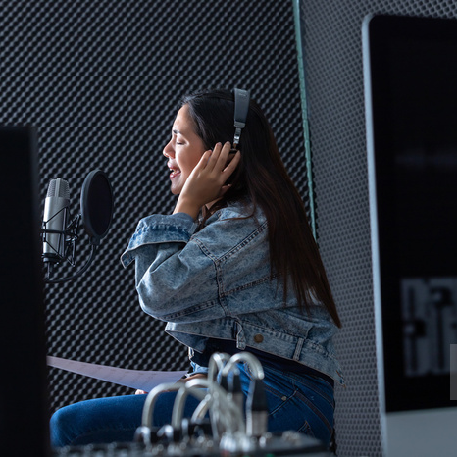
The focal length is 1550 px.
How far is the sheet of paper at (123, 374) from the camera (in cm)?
275.3
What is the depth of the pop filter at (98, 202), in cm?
254.0
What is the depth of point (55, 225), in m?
2.60
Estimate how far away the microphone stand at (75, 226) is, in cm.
261.3
